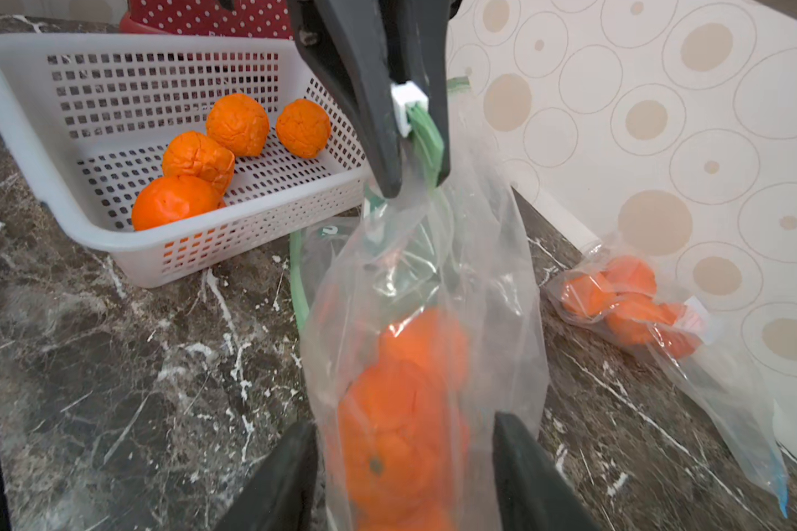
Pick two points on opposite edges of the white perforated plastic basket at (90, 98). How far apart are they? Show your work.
Real size ≈ 25.0 cm
Endpoints: (135, 35), (226, 258)
Size in the image = √((226 − 135)² + (258 − 35)²) = 241 px
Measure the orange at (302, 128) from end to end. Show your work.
Real size ≈ 7.0 cm
Endpoints: (285, 147), (322, 108)
Size in the image = √((322 − 285)² + (147 − 108)²) = 54 px
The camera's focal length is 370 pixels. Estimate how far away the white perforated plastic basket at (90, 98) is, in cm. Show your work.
Distance = focal length × real size / size in the image = 370 × 25.0 / 241 = 38.4 cm
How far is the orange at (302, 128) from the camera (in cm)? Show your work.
Distance = focal length × real size / size in the image = 370 × 7.0 / 54 = 48.0 cm
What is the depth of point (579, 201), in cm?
69.3
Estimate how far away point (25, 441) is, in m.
0.238
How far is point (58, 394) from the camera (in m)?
0.260
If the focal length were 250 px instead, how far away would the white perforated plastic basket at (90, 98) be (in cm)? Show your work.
Distance = focal length × real size / size in the image = 250 × 25.0 / 241 = 25.9 cm
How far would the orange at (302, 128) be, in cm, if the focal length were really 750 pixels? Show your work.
Distance = focal length × real size / size in the image = 750 × 7.0 / 54 = 97.2 cm
